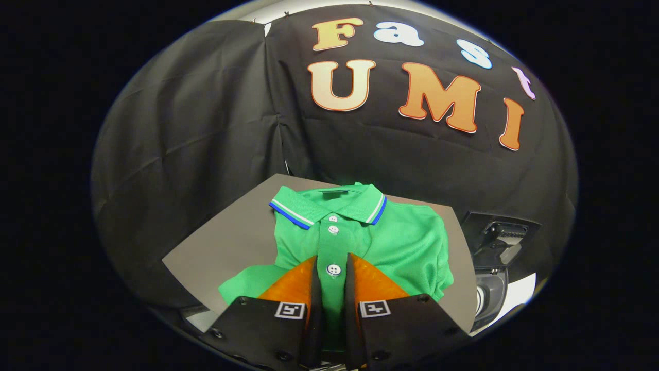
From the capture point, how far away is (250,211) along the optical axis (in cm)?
26.0

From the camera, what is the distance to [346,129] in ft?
2.59

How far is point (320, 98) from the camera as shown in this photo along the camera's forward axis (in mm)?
726

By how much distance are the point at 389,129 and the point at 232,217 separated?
2.424ft

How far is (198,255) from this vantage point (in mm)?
158

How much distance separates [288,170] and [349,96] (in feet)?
2.19

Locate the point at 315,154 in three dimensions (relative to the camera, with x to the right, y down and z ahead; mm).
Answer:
(-105, -257, 954)

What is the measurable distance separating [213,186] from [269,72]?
74.1 cm

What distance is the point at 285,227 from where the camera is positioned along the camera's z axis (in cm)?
20.1

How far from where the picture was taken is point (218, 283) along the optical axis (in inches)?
5.21

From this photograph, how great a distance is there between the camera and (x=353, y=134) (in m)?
0.79

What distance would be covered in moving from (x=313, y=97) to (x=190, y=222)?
92.3cm

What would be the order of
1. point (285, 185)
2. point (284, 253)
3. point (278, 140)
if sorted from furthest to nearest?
point (278, 140)
point (285, 185)
point (284, 253)

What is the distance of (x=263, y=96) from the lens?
0.69 m

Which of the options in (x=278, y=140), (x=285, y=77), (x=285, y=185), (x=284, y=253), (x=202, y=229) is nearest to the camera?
(x=284, y=253)

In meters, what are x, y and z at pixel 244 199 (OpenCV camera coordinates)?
(-0.170, 0.014, 0.290)

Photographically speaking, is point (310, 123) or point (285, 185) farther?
point (310, 123)

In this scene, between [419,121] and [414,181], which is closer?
[419,121]

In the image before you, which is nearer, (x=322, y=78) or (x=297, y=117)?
(x=322, y=78)

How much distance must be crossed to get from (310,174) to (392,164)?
0.57m

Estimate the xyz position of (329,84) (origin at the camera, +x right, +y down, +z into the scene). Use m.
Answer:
(-0.018, -0.608, 0.661)

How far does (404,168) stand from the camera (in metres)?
0.78

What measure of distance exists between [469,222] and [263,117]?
38.94 inches
